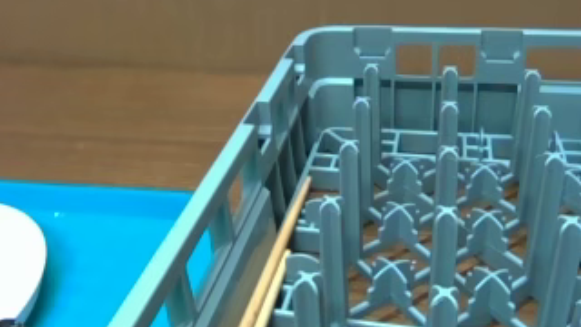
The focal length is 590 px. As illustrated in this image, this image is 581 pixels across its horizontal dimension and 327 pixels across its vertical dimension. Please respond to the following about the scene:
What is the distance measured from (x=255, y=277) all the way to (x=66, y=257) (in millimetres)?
151

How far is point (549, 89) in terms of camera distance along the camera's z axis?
0.43m

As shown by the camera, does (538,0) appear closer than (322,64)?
No

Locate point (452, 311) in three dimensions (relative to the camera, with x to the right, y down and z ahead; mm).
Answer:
(60, 54, 216)

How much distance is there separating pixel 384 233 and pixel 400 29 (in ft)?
0.54

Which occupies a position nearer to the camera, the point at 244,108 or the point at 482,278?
the point at 482,278

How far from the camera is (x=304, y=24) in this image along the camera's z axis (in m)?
0.61

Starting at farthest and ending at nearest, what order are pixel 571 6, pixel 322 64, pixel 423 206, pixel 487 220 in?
pixel 571 6
pixel 322 64
pixel 423 206
pixel 487 220

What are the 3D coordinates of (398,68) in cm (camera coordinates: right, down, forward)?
(8.6, -7.6, 46.2)

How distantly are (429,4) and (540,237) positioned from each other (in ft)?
1.04

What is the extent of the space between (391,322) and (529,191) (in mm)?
126

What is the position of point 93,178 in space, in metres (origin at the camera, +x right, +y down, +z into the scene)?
(-0.160, 0.012, 0.486)

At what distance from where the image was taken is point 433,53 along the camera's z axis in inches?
17.25

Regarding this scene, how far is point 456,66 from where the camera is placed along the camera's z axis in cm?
45.0

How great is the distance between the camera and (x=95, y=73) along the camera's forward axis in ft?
2.25

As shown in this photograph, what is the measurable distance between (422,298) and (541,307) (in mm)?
70

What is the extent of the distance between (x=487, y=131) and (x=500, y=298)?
179 millimetres

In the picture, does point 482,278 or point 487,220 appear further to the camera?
point 487,220

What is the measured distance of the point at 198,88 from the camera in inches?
24.68

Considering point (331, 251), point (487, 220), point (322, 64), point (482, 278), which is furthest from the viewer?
point (322, 64)

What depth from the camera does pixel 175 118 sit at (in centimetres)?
56.7

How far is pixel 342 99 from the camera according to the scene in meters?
0.46

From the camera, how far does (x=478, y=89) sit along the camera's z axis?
0.44m
